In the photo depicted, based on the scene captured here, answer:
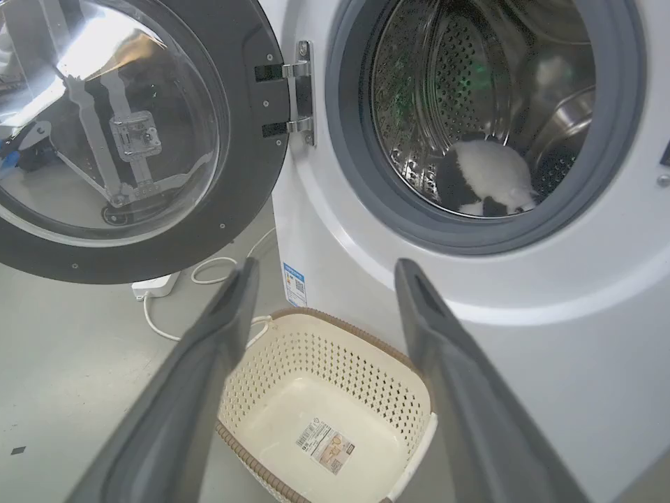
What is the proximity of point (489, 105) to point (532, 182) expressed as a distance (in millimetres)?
200

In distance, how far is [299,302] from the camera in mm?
747

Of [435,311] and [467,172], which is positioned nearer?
[435,311]

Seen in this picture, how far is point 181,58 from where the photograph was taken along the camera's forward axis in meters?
0.35

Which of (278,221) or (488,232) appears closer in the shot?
(488,232)

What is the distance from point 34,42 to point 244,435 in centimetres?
59.2

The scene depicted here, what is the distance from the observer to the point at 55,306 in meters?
0.84

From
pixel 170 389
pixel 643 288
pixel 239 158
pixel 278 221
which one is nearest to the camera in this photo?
pixel 170 389

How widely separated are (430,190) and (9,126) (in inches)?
23.38

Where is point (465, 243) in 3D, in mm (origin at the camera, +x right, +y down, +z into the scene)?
(154, -9, 413)

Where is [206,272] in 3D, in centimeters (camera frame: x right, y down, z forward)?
(-36.7, 5.9, 95.3)

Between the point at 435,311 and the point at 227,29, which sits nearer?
the point at 435,311

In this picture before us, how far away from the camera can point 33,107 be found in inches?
13.02

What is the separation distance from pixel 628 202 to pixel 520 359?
20.1cm

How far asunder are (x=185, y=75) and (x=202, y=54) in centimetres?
5.6

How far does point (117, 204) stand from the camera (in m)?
0.40

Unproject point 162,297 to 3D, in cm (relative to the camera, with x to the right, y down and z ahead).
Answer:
(-45.1, 12.2, 86.5)

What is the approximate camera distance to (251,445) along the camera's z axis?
21.48 inches

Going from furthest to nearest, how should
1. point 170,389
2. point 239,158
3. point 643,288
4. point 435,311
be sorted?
point 239,158, point 643,288, point 435,311, point 170,389

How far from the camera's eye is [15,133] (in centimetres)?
33.6

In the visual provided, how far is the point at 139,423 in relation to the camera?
0.191 feet

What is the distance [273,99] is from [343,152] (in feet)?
0.40

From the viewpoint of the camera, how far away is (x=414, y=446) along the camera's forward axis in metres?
0.49
